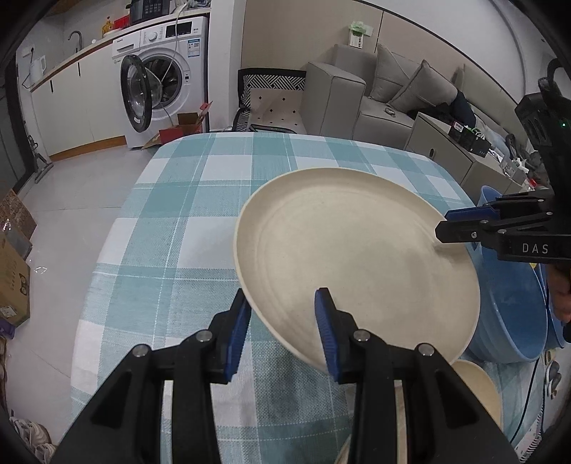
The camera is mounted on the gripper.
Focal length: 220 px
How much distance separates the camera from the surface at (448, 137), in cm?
61.0 cm
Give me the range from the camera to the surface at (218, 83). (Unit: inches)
39.4 in
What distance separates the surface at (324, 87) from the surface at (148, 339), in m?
1.240 m
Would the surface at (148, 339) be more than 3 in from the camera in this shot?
yes
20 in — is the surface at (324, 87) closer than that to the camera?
no
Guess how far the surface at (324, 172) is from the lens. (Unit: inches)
8.1 in
